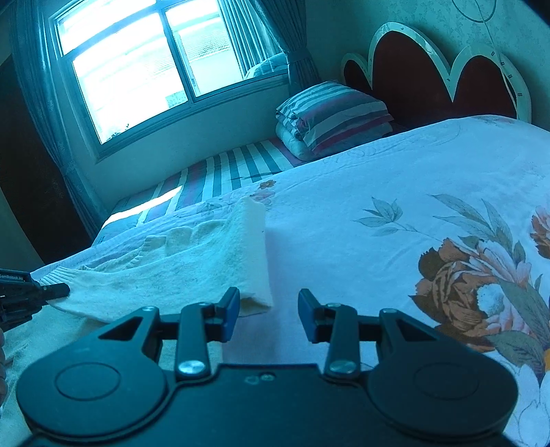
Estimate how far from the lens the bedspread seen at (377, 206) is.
Somewhere near 275 mm.

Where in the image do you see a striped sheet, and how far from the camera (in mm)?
(227, 172), 1452 mm

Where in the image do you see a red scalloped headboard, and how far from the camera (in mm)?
(419, 79), 928 mm

